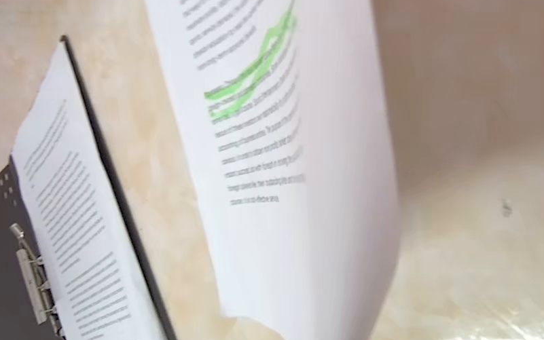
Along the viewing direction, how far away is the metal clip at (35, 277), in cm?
50.1 cm

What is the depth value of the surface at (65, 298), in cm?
47.7 cm

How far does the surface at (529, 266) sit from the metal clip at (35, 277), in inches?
19.4 in

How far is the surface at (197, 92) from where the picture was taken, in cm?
23.2 cm

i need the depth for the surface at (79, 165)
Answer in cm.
37.2 cm

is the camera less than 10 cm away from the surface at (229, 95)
no

